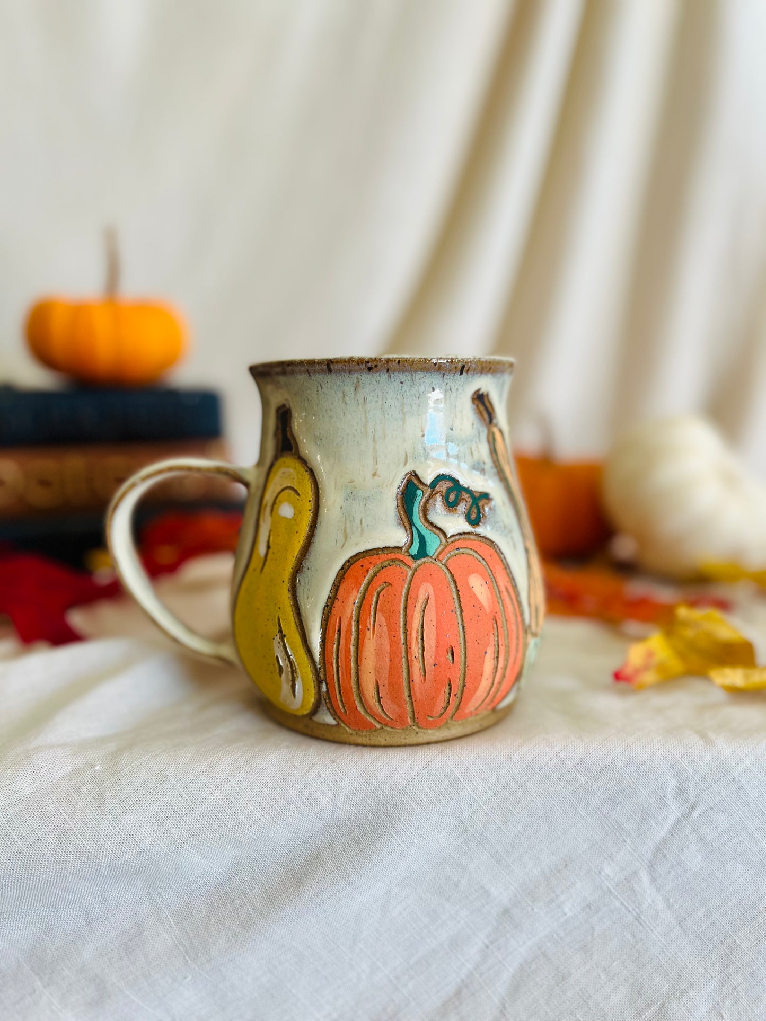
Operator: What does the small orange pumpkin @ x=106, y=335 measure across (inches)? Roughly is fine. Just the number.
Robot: 3
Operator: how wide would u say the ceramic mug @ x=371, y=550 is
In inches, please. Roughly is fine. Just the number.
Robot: 4
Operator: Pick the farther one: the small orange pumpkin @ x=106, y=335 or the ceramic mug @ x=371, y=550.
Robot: small orange pumpkin
